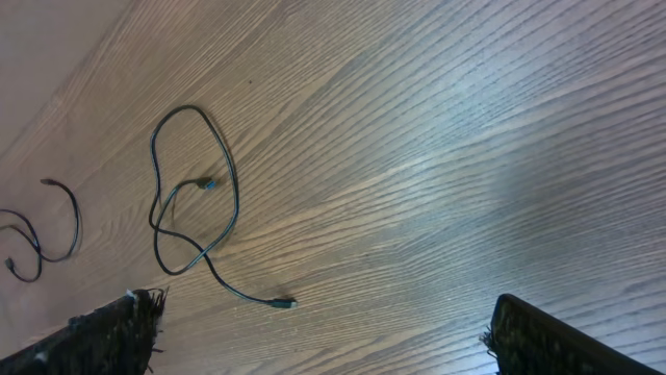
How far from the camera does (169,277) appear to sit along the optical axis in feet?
1.707

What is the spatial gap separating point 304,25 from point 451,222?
0.849ft

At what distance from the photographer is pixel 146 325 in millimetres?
90

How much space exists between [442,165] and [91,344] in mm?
302

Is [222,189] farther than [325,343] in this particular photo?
Yes

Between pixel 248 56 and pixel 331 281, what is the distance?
0.934 feet

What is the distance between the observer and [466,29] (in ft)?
0.980

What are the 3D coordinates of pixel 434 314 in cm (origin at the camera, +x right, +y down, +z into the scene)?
(10.7, 13.1, 34.4)

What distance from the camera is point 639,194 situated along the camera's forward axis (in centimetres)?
26.0

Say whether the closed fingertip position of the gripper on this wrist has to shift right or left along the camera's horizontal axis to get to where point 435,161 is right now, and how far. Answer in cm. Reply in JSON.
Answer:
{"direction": "right", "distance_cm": 10.2}

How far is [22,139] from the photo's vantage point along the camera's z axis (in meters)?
0.669

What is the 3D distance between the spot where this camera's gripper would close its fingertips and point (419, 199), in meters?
0.258

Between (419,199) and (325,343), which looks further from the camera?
(325,343)

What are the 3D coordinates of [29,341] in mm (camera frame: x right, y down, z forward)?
(-687, 355, 767)

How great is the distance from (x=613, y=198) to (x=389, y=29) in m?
0.242

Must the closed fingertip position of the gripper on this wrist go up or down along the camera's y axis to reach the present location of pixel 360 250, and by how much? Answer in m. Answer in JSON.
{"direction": "down", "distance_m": 0.036}

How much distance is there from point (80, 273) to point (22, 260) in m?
0.227

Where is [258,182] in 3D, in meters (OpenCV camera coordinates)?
(-0.089, -0.004, 0.421)

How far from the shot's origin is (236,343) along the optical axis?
1.554 feet

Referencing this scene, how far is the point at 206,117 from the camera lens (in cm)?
44.5

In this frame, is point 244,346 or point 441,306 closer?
point 441,306

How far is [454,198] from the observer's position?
1.053 ft

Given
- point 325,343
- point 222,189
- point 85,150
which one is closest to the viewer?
point 325,343

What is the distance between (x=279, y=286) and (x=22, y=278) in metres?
0.704

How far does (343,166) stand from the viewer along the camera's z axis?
0.367 metres

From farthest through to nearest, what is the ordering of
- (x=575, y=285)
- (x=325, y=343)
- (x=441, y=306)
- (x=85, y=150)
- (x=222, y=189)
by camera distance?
(x=85, y=150)
(x=222, y=189)
(x=325, y=343)
(x=441, y=306)
(x=575, y=285)

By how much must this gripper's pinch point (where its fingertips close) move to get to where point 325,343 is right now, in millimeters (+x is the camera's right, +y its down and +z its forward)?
(-6, 155, 312)
